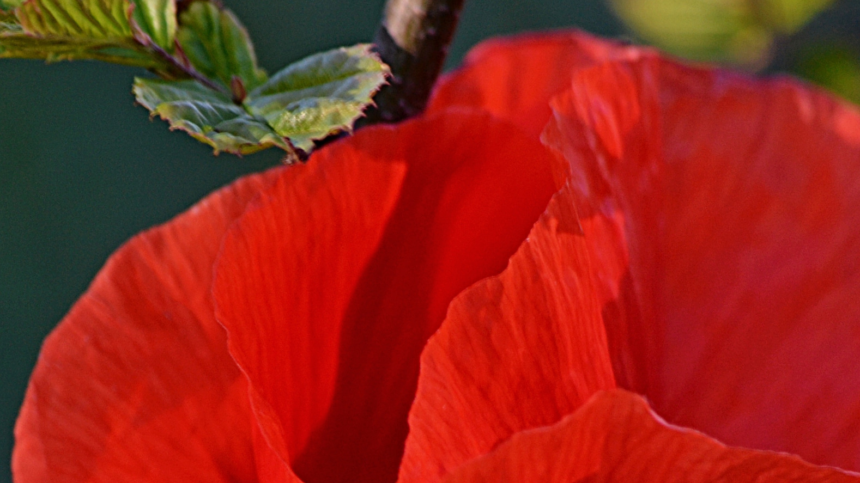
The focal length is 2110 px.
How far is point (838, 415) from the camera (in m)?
0.140
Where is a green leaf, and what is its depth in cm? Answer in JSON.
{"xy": [273, 104], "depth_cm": 12.5}
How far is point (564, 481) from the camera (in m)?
0.118
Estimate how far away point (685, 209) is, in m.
0.143
